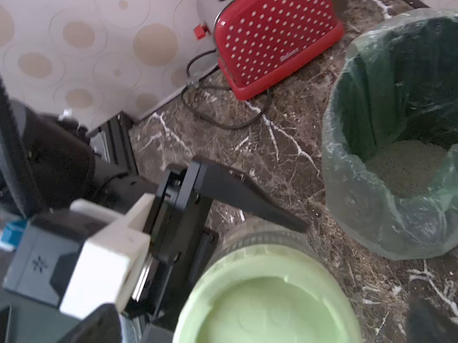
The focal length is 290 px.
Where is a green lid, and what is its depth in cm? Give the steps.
Position in the image: (268, 339)
Endpoints: (176, 328), (359, 328)
Span in the image = 359 − 176 = 183 px
Physical span ≈ 7.3 cm
Depth = focal length × physical span ÷ span in the image = 290 × 7.3 ÷ 183 = 11.6 cm
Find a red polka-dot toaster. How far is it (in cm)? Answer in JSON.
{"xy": [265, 4], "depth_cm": 52.8}
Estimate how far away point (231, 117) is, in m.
0.655
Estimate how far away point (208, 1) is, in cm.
56.7
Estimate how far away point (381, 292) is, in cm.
42.5
